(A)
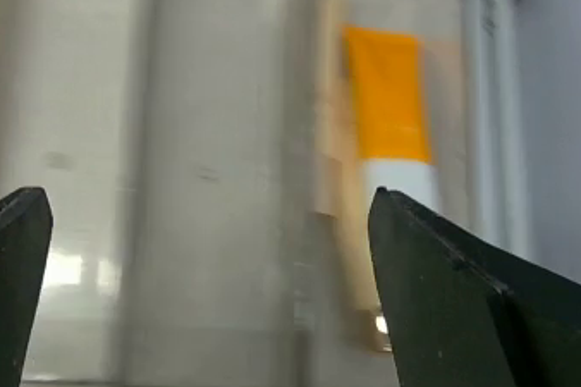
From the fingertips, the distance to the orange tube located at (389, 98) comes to 22.2 centimeters.
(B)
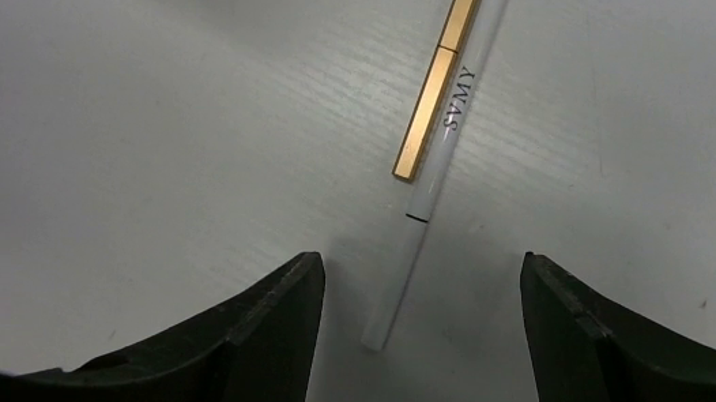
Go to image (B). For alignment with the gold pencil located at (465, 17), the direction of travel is right.
